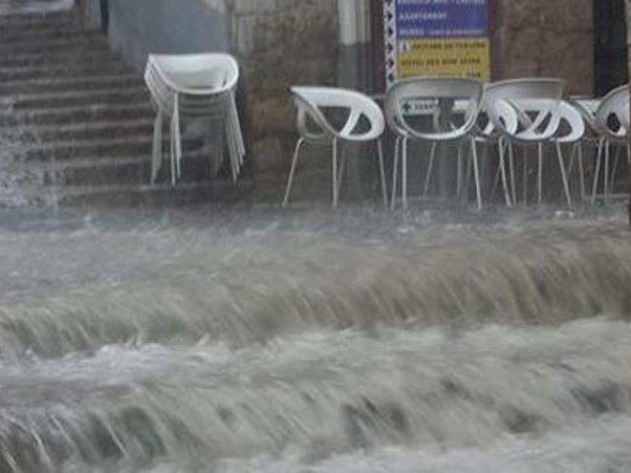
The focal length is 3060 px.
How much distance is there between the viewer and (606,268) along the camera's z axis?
28.7 ft

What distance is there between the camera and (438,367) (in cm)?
676

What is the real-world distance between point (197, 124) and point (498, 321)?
37.2 feet

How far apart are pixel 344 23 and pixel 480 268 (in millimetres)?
10686

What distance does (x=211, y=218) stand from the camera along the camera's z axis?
1428 cm

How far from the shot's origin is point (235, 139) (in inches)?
740

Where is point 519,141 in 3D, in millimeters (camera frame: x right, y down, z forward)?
(1080, -501, 16180)

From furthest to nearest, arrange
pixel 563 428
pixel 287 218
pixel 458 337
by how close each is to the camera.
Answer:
pixel 287 218
pixel 458 337
pixel 563 428

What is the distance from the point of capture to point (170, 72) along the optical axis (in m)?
18.2

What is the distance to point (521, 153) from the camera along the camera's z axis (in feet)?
60.3

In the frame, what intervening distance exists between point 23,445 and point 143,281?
2.79 m

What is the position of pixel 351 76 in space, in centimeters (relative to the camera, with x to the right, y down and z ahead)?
(22, -100, 1909)

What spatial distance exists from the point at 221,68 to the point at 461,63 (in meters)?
2.00

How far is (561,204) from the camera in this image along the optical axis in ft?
51.9

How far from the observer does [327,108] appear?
18.1 m

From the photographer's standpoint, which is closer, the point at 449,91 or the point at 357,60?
the point at 449,91

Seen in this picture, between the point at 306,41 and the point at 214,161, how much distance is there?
951mm

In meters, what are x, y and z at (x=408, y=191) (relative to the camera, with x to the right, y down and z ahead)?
(0.53, -0.26, 17.50)

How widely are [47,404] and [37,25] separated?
20.6 m

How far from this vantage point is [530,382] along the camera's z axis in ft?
21.9

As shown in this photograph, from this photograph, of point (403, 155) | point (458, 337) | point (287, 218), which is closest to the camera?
point (458, 337)

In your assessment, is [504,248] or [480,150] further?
[480,150]

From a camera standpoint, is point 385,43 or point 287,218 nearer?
point 287,218
